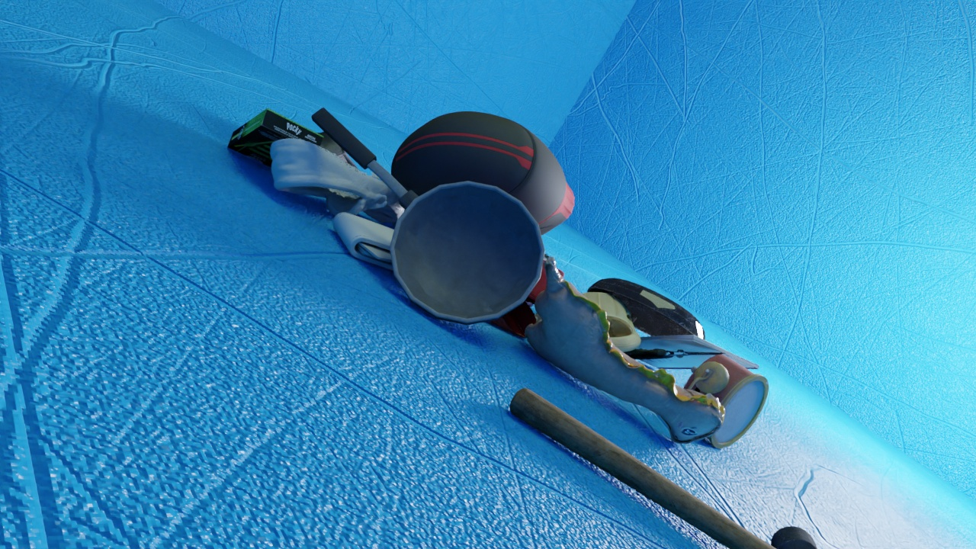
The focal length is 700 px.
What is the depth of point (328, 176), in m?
0.93
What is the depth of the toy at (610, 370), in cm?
83.5
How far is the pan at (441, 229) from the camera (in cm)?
84.2
